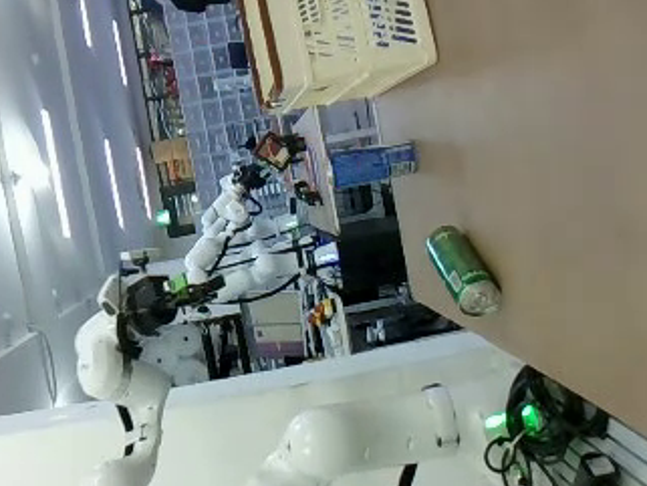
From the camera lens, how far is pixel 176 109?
21.382 feet

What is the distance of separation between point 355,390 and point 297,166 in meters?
1.649

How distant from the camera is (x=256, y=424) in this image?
5.975ft

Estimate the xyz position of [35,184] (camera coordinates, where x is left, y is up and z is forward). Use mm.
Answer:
(1669, 359, 4051)

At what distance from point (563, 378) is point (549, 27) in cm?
31.3

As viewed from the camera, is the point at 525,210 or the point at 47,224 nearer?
the point at 525,210

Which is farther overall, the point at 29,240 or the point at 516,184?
the point at 29,240

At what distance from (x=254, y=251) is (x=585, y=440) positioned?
7.722ft

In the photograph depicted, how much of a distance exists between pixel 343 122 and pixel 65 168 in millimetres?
2129

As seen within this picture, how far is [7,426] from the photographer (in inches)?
72.82

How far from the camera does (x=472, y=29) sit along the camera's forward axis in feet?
2.323

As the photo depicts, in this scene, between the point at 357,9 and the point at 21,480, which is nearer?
the point at 357,9

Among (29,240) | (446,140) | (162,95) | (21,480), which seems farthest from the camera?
(162,95)

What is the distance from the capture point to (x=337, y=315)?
8.925 ft

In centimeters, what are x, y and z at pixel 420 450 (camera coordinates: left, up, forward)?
(-13.9, -28.4, 98.6)

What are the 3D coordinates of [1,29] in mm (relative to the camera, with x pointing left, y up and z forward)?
(1809, 1260, 3818)

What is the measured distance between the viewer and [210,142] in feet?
20.089

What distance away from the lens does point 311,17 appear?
2.664 ft

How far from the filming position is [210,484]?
1823mm

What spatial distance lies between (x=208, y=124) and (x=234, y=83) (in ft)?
1.355

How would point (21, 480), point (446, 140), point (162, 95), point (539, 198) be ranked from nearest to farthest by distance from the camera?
point (539, 198) → point (446, 140) → point (21, 480) → point (162, 95)

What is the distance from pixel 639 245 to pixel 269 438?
1.479 metres

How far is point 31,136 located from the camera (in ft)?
13.458
